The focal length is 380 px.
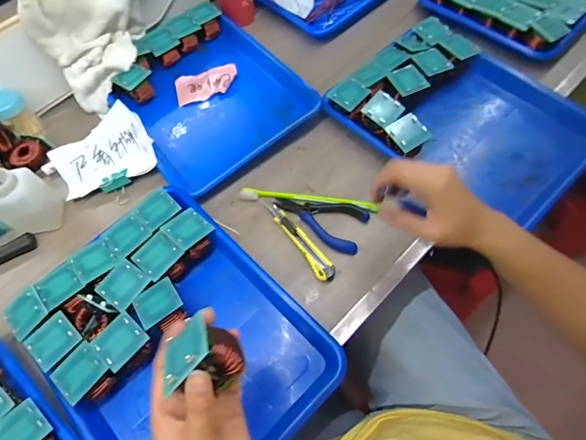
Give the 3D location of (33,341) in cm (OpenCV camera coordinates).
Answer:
(-27.7, 13.0, 40.3)

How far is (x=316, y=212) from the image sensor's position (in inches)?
19.77

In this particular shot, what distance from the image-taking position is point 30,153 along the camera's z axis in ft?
1.85

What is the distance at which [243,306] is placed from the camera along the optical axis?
46.6 centimetres

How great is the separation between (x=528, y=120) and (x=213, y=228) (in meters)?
0.49

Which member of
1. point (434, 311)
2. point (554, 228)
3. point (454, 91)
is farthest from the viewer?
point (554, 228)

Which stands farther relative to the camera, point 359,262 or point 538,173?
point 538,173

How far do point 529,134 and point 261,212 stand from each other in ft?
1.35

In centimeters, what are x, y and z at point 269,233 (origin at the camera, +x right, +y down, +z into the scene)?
(-3.1, 1.8, 49.8)

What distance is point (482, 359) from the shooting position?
0.51 metres

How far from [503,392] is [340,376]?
25.1cm

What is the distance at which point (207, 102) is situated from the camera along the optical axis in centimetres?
61.3

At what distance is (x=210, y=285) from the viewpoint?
47.6 centimetres

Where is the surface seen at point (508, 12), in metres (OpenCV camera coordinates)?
(0.352, -0.339, 0.615)

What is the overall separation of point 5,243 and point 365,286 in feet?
1.59

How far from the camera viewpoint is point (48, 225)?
516mm

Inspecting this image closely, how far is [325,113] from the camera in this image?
0.56 metres

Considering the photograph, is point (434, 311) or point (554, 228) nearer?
point (434, 311)

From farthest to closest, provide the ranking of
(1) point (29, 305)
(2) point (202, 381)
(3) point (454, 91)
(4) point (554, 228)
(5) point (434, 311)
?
(4) point (554, 228) > (3) point (454, 91) > (5) point (434, 311) > (1) point (29, 305) > (2) point (202, 381)

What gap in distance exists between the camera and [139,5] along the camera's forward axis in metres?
0.62

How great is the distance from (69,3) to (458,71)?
58.7cm

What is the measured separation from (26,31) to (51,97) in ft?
0.32

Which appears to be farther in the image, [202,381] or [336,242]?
[336,242]
